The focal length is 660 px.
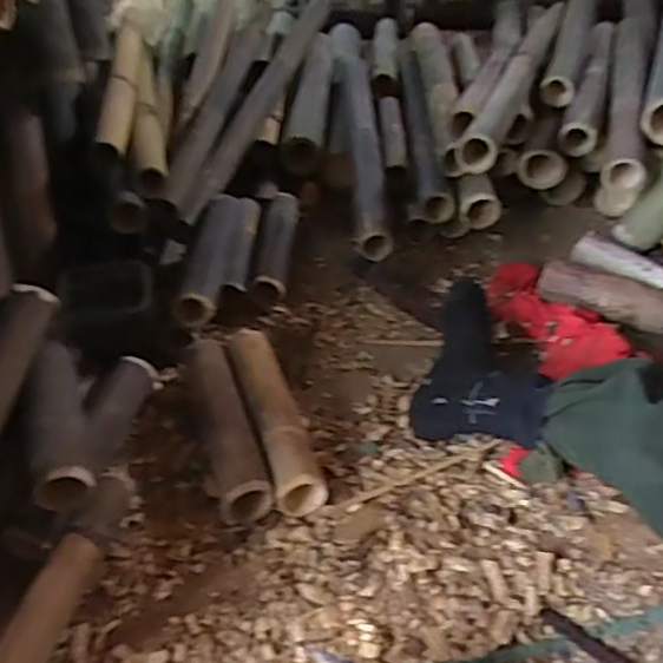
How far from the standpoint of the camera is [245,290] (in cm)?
96.1

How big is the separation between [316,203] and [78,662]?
2.644 ft

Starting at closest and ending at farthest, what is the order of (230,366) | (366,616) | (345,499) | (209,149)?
(366,616)
(345,499)
(230,366)
(209,149)

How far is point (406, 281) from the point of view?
1059 millimetres

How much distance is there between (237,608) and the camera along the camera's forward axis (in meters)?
0.652

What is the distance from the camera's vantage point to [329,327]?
959 mm

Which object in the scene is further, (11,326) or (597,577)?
(11,326)

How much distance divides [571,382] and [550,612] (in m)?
0.224

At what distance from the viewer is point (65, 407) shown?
709 mm

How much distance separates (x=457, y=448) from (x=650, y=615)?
0.828 feet

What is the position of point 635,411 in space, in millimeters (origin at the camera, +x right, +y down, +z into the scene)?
(279, 73, 609)

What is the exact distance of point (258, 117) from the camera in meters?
1.270

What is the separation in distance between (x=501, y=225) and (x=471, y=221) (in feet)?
0.313

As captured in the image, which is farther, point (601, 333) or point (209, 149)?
point (209, 149)

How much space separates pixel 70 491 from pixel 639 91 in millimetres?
1090

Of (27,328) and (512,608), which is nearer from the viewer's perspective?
(512,608)

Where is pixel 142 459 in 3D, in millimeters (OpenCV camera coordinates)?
(-227, 154, 797)

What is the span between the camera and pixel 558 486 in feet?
2.435

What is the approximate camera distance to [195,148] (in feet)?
3.421

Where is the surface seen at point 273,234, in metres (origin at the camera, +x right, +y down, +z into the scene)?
(-0.095, -0.158, 1.079)

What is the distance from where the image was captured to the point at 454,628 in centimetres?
62.6

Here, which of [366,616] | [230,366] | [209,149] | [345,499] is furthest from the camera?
[209,149]

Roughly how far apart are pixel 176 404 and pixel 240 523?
204 mm
